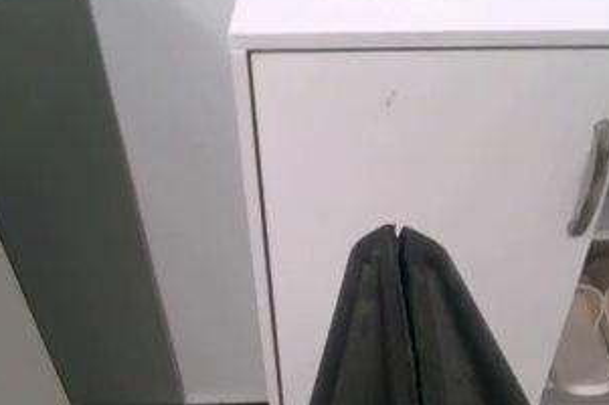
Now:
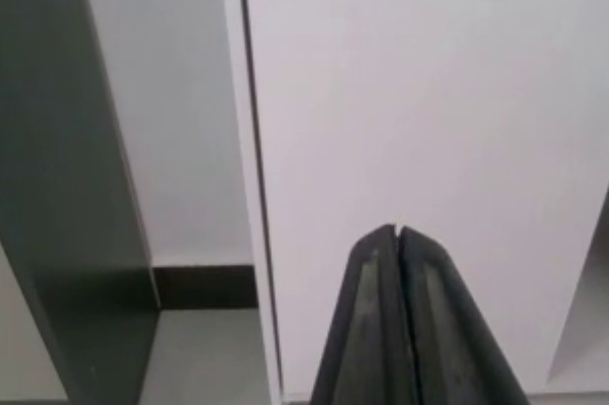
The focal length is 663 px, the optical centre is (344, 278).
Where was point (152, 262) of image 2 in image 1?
[186, 399]
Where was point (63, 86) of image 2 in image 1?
[130, 314]
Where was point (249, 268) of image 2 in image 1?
[265, 402]
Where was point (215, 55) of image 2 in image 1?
[242, 266]
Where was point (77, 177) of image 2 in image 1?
[139, 375]
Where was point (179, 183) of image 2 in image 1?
[210, 346]
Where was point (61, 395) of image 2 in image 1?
out of view
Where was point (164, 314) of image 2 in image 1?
out of view
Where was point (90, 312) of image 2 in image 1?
out of view
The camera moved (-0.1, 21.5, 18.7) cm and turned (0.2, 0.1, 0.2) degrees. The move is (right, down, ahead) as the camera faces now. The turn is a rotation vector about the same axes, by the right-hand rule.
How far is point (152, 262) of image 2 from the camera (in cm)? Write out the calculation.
Match in image 1: (186, 399)
Lens distortion: small
With the camera's turn undone = (186, 399) rotated by (-0.2, -0.1, -0.2) degrees = (185, 402)
Disparity in y = 402 - 262 = 140 px
Pixels from centre = 402 - 278 = 124 px
Depth = (focal length * move down - pixels from centre * move ahead) / disparity = (663 * 21.5 - 124 * 18.7) / 140 = (14254.5 - 2318.8) / 140 = 11935.7 / 140 = 85.3 cm
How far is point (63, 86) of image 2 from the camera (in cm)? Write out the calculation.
Match in image 1: (130, 314)
Lens distortion: small
With the camera's turn undone = (130, 314) rotated by (-0.2, -0.1, -0.2) degrees = (129, 317)
Disparity in y = 317 - 86 = 231 px
Pixels from centre = 317 - 278 = 39 px
Depth = (focal length * move down - pixels from centre * move ahead) / disparity = (663 * 21.5 - 39 * 18.7) / 231 = (14254.5 - 729.3) / 231 = 13525.2 / 231 = 58.6 cm
